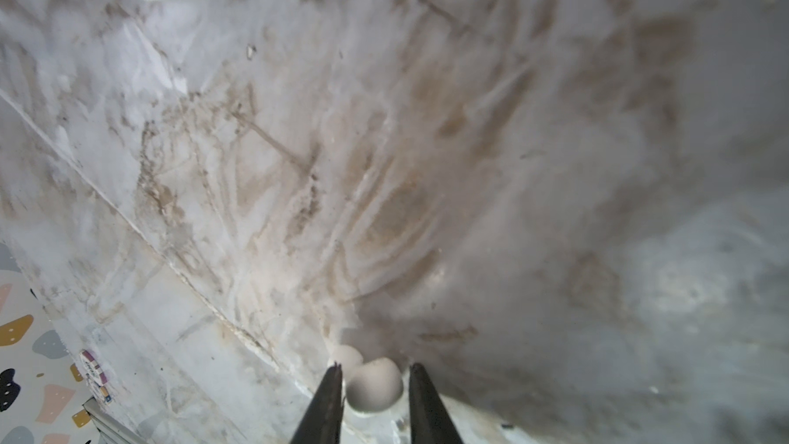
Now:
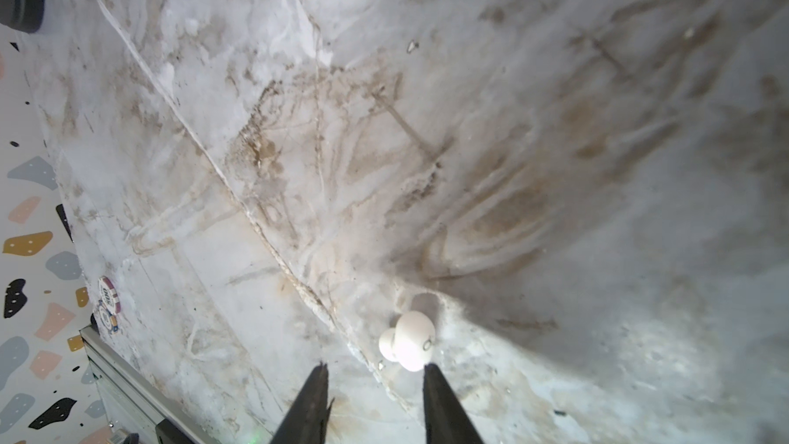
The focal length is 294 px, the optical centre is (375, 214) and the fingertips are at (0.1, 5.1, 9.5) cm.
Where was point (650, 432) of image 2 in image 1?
[603, 435]
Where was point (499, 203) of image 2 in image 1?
[382, 207]
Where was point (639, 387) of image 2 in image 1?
[577, 386]
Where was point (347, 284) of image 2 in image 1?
[275, 321]
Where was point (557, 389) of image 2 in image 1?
[497, 400]
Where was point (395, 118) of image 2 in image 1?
[261, 135]
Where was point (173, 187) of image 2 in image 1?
[105, 251]
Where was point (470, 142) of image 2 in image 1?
[334, 145]
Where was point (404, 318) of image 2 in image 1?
[334, 348]
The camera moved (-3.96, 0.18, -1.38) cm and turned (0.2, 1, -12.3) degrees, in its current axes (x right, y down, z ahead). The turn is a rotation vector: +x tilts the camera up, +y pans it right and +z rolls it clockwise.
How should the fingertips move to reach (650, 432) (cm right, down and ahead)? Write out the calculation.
Match in image 1: (603, 435)
Lens distortion: small
With the camera's turn undone = (603, 435) rotated by (-0.2, -1, 12.3) degrees = (544, 477)
Parallax in x = 544 - 650 = -106 px
Pixels from centre = 544 - 375 = 169 px
Depth = (focal length * move right - pixels from centre * move ahead) / parallax = (294 * (-3.96) - 169 * (-1.38)) / (-106) = (-1164.24 - (-233.22)) / (-106) = -931.02 / (-106) = 8.8 cm
Right of the camera ~ 8.2 cm
Down from the camera ~ 6.1 cm
From the fingertips = (right, down, depth) - fingertips = (8.2, 6.1, 8.8) - (0.1, 5.1, 9.5) = (8.1, 1.0, -0.7) cm
Would the fingertips close on that exact spot? no
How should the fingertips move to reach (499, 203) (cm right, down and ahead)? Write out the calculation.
Match in image 1: (382, 207)
Lens distortion: small
With the camera's turn undone = (382, 207) rotated by (-0.2, -1, 12.3) degrees = (378, 209)
Parallax in x = 378 - 499 = -121 px
Pixels from centre = 378 - 375 = 3 px
Depth = (focal length * move right - pixels from centre * move ahead) / parallax = (294 * (-3.96) - 3 * (-1.38)) / (-121) = (-1164.24 - (-4.14)) / (-121) = -1160.1 / (-121) = 9.6 cm
Right of the camera = (x - centre x) * depth / focal length = (499 - 375) * 9.6 / 294 = 4.0 cm
Down from the camera = (y - centre y) * depth / focal length = (203 - 214) * 9.6 / 294 = -0.4 cm
From the fingertips = (right, down, depth) - fingertips = (4.0, -0.4, 9.6) - (0.1, 5.1, 9.5) = (3.9, -5.5, 0.1) cm
Would the fingertips close on that exact spot? no
